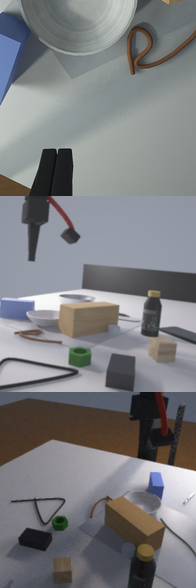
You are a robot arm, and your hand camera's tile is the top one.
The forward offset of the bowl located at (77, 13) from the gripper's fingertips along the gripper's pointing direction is 162 mm.
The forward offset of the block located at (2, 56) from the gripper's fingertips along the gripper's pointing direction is 113 mm.
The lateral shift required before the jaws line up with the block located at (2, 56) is 68 mm left.
